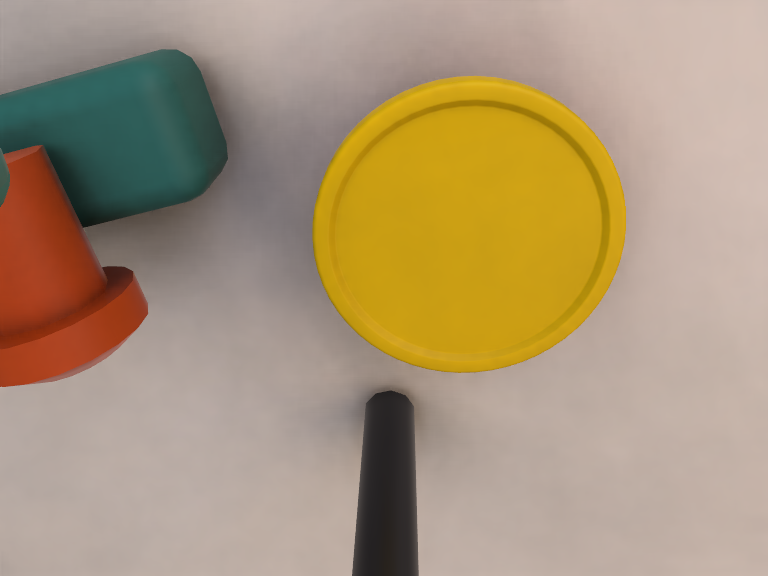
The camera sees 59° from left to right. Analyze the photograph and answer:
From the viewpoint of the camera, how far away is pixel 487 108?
0.190m

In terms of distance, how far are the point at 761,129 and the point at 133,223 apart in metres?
0.235

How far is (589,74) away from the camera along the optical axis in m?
0.237

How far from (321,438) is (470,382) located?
7.2cm

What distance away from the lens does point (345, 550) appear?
1.112ft

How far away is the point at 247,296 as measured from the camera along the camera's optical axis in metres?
0.278

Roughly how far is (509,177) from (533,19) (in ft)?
0.221

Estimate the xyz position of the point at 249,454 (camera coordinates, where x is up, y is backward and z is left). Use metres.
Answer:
(-0.076, -0.314, 0.062)

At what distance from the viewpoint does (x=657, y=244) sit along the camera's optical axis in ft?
0.867

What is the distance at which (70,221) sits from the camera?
0.654 ft

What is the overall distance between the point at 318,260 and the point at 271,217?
61mm

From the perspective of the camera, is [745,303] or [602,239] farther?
[745,303]

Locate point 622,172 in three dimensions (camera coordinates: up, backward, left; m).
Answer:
(0.043, -0.252, -0.088)

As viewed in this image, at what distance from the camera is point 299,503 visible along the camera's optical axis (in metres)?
0.326

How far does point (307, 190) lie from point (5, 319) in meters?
0.111

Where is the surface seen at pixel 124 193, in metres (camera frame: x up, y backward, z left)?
(0.029, -0.210, 0.080)

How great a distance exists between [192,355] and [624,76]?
0.661ft

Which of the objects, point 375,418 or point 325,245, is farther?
point 375,418

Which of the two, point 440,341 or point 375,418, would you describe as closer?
point 440,341

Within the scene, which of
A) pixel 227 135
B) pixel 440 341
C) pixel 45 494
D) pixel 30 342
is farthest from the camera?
pixel 45 494

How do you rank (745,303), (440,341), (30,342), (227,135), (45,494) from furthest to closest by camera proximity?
(45,494) > (745,303) > (227,135) > (440,341) > (30,342)

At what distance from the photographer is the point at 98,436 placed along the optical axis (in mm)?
311

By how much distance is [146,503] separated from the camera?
32.8 centimetres
